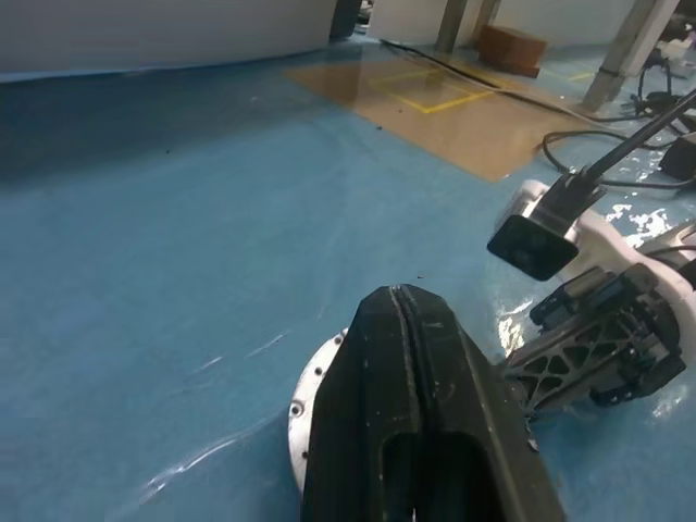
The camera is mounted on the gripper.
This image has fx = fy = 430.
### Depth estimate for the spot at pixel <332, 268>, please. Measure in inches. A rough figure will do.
I'd estimate 11in.

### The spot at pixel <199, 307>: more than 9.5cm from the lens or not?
yes

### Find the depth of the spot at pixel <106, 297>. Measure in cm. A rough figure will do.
The depth is 23cm.

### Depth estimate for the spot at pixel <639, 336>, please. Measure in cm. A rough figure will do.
17cm.

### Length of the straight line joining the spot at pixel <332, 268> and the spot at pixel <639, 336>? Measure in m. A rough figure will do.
The distance is about 0.17m.

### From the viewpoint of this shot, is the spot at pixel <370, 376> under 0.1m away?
yes

